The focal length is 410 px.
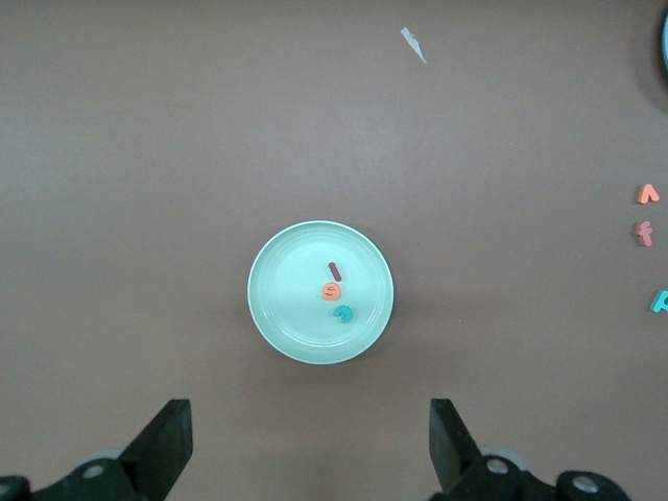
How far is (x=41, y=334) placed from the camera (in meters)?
0.597

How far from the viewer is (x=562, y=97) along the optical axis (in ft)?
1.722

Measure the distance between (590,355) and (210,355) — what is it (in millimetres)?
538

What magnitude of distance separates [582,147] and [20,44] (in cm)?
77.6

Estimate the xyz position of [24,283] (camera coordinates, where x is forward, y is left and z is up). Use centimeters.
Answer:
(59.0, 46.1, -4.2)

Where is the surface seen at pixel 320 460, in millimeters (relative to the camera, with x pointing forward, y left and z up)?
(595, 24, -304)

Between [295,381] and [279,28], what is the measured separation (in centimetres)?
48.7

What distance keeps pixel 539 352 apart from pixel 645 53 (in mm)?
412

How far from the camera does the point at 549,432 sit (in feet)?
1.878

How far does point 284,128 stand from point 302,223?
134mm

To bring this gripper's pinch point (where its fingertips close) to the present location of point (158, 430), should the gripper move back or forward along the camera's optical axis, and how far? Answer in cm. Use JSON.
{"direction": "back", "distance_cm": 3.9}

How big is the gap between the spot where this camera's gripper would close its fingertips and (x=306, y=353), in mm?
403

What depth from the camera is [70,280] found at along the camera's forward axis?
0.586 meters

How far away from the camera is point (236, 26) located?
1.761 ft

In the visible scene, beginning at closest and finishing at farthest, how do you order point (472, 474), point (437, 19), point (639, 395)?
point (472, 474)
point (437, 19)
point (639, 395)

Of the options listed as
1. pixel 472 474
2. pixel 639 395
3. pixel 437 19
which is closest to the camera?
pixel 472 474

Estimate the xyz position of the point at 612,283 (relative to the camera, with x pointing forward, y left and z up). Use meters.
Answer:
(0.547, -0.375, -0.039)

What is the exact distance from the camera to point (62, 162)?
568 millimetres

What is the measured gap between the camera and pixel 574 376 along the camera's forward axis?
0.562 m

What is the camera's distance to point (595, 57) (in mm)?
518

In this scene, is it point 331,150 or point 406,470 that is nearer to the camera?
point 331,150

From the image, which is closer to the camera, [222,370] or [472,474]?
[472,474]

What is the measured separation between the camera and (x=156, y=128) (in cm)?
55.7

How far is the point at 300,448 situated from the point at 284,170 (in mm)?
403

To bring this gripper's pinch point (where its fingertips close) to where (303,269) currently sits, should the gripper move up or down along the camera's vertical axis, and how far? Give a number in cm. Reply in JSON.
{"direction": "up", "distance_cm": 4.2}

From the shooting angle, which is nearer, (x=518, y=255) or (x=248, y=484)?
(x=518, y=255)

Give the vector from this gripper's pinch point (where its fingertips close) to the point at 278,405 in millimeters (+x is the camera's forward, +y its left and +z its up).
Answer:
(425, 76, -157)
